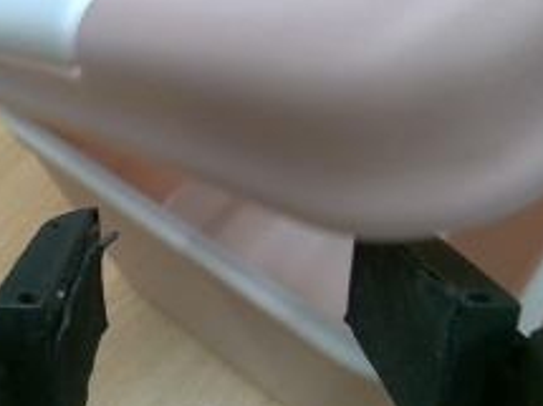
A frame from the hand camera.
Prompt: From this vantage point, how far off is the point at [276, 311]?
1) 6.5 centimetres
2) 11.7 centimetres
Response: 2

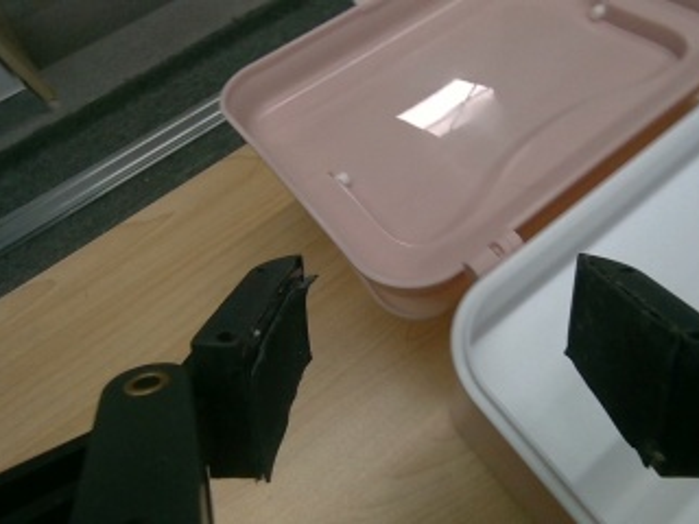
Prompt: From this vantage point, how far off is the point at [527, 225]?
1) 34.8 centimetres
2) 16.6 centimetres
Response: 2

